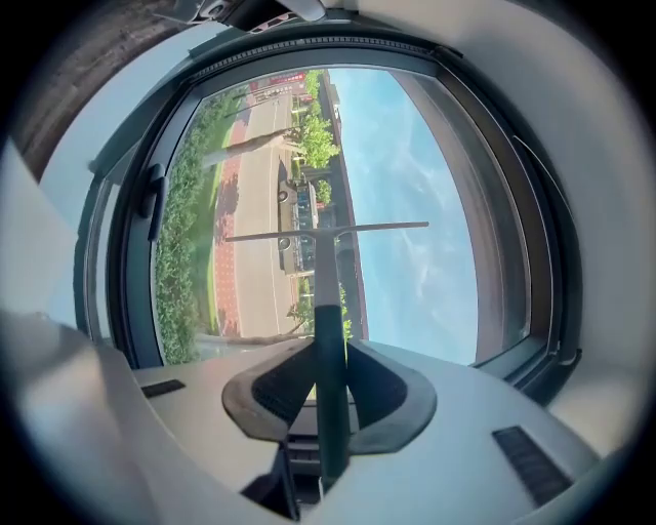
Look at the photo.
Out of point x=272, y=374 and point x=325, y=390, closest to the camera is point x=272, y=374.
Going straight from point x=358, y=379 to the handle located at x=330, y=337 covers 3.3 cm.
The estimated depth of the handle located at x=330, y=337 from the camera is 10.0 cm.
